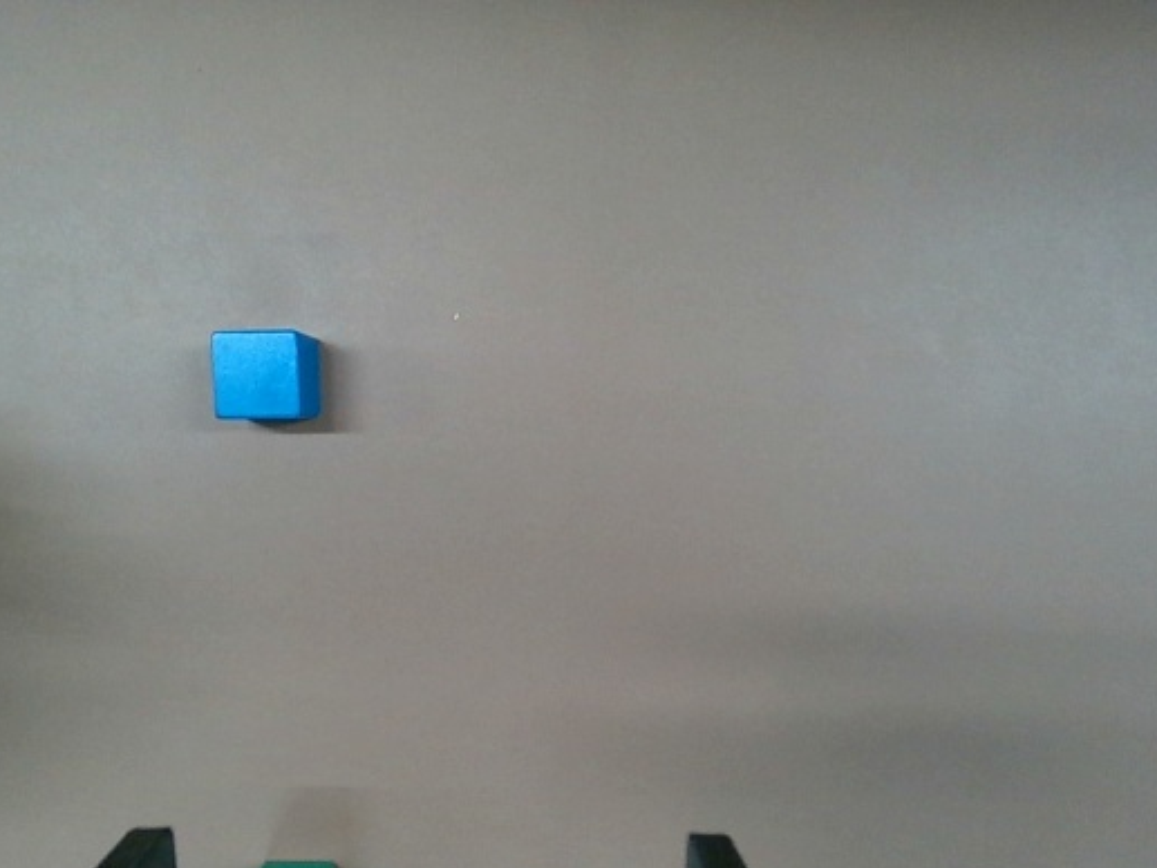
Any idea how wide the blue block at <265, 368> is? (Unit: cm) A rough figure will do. That'd be about 6cm.
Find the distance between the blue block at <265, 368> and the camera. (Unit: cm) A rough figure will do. Around 48cm.
